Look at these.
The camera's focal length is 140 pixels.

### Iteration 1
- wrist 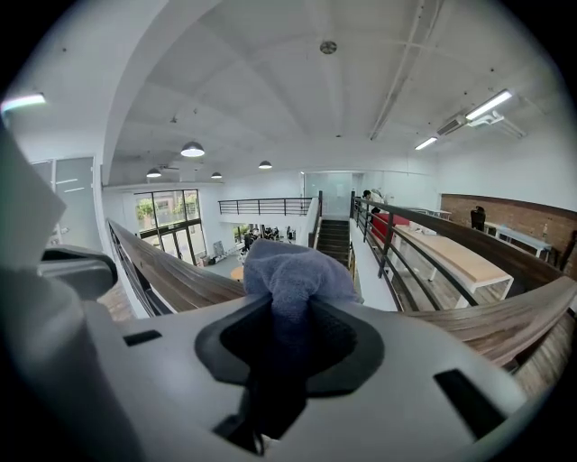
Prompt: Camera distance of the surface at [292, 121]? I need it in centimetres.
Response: 412 cm

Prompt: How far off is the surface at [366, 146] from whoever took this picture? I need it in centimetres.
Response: 491 cm

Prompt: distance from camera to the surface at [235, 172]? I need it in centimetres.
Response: 731 cm


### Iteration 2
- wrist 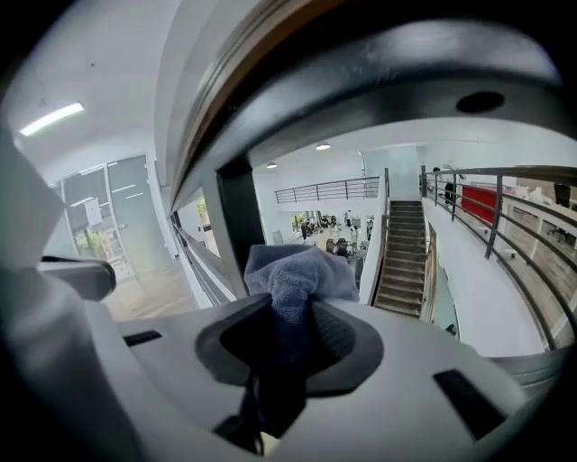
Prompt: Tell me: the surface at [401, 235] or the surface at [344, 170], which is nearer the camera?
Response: The surface at [401, 235]

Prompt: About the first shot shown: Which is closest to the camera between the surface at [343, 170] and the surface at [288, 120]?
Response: The surface at [288, 120]

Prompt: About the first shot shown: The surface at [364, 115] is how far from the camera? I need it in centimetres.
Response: 331 cm

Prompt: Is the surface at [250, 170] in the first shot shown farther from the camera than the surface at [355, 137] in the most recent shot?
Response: Yes

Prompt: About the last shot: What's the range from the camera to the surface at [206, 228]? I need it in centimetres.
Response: 672 cm

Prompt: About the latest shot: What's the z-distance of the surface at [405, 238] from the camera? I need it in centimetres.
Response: 367 cm

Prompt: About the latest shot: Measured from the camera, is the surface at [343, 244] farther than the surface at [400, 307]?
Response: Yes

